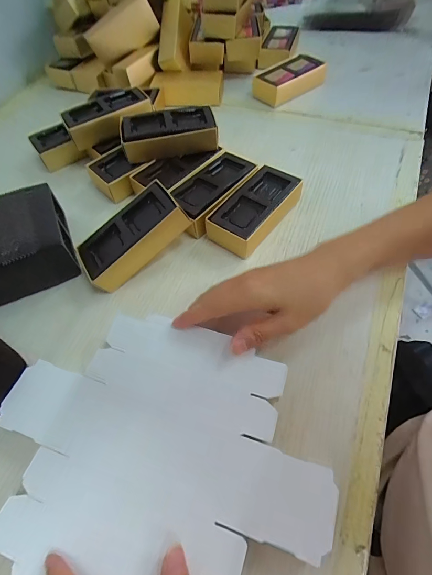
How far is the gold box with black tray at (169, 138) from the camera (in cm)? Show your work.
Opposite edges: (120, 142), (217, 125)
Real size ~ 12.4 cm
Apparent size = sqrt((217 - 120)**2 + (142 - 125)**2) = 98 px
Focal length ~ 320 px
Depth = focal length * real size / apparent size = 320 * 12.4 / 98 = 40.5 cm
